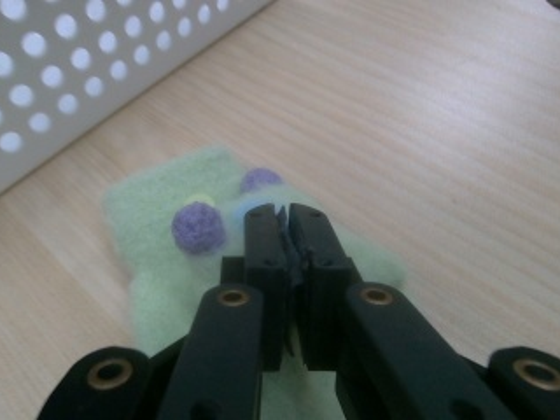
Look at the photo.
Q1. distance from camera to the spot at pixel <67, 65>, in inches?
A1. 6.1 inches

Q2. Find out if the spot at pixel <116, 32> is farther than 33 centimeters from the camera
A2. No

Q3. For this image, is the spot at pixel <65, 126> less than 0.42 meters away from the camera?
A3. Yes

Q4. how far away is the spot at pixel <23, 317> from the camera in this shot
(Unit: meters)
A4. 0.138 meters

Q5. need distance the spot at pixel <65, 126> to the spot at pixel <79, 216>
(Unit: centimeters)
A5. 4.5 centimeters

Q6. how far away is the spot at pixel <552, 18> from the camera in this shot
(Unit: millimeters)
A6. 245 millimeters

